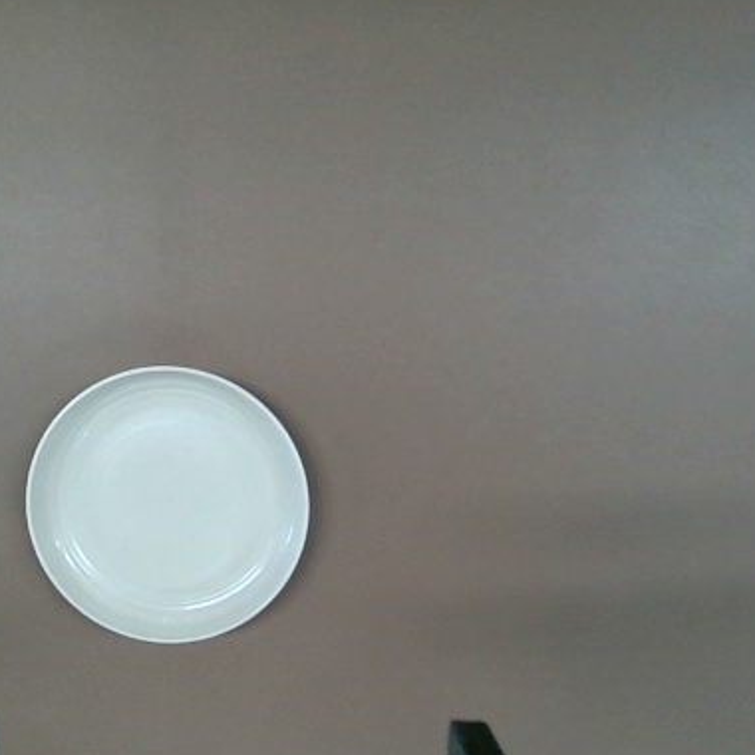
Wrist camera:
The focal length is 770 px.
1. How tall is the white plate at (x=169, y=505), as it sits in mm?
20 mm
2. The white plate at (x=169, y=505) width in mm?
199 mm
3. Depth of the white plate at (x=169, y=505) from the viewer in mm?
559 mm
